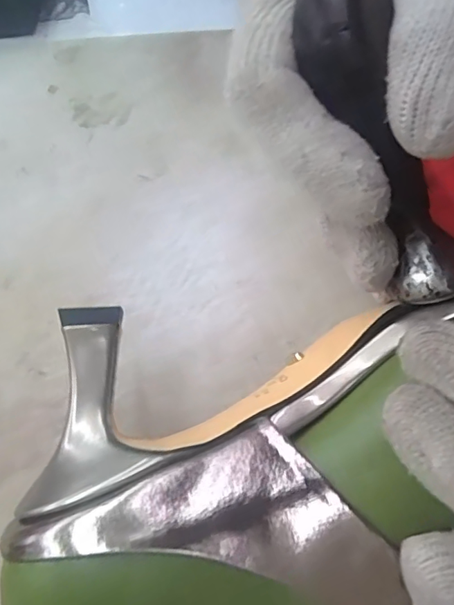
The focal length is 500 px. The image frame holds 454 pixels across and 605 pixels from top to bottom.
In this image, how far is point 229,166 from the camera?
285mm

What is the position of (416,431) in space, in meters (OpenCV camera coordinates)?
(0.050, 0.033, 0.137)

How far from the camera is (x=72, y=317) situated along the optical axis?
171 mm

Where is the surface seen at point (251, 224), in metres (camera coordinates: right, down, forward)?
(0.014, -0.044, 0.266)

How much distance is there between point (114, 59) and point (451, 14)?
0.888ft

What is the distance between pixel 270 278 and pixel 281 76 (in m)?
0.128

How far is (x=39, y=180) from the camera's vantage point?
279 mm

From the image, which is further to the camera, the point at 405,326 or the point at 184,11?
the point at 184,11

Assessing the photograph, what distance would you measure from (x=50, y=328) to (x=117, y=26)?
247 millimetres

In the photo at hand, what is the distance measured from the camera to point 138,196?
0.898ft

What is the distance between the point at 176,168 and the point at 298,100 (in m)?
0.157

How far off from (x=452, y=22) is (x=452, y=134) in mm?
28

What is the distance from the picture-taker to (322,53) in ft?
0.420

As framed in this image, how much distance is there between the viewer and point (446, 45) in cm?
11.7

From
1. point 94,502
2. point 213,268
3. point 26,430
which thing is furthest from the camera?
point 213,268

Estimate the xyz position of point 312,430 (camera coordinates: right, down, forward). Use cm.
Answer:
(2.7, 3.9, 16.6)

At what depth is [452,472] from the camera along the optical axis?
0.135 meters

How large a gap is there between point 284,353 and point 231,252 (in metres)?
0.060

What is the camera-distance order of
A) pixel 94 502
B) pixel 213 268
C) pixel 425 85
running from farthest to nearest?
pixel 213 268
pixel 94 502
pixel 425 85

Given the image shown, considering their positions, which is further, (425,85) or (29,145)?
(29,145)

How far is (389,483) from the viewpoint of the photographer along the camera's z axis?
0.506 feet

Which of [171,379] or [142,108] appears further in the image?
[142,108]

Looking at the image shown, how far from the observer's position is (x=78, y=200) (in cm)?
27.3
